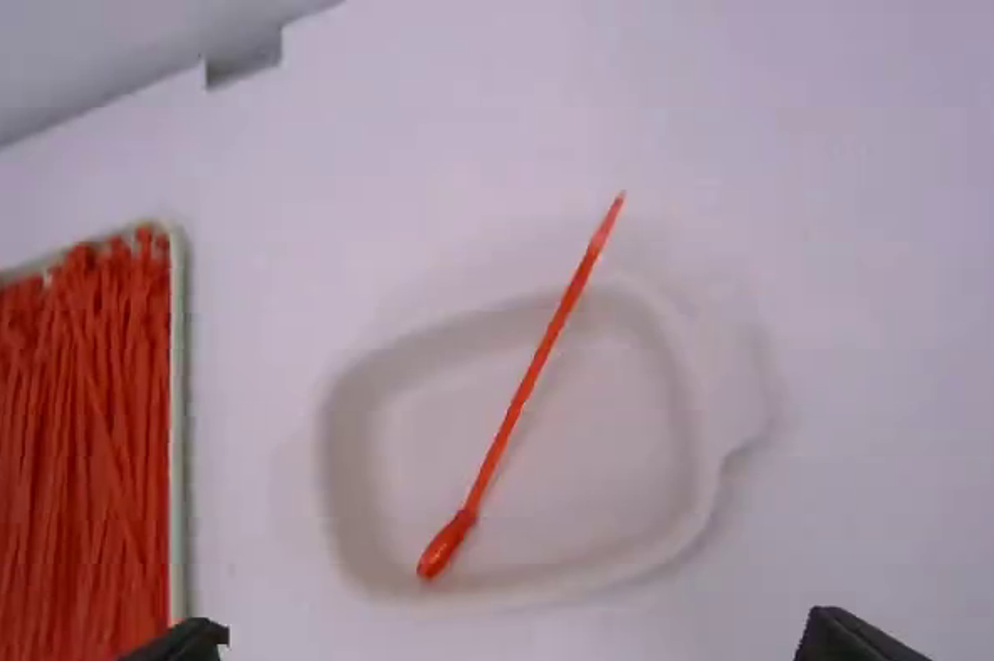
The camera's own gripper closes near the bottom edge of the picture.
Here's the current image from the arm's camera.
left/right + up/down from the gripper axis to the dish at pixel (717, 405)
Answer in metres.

0.088 metres right and 0.049 metres down

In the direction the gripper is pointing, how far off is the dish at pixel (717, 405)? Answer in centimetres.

18.7 centimetres

